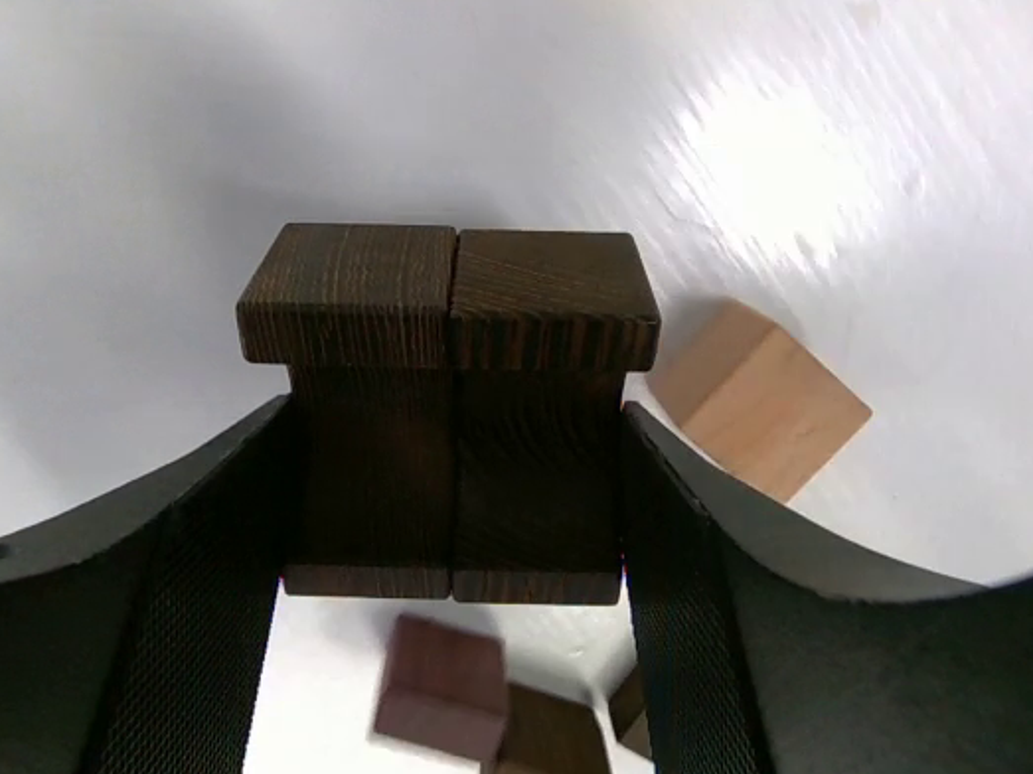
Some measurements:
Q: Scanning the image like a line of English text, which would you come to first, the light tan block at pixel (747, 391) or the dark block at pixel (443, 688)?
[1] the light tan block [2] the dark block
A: 2
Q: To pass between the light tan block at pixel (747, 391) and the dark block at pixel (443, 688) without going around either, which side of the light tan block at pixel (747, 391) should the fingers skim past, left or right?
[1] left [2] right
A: 1
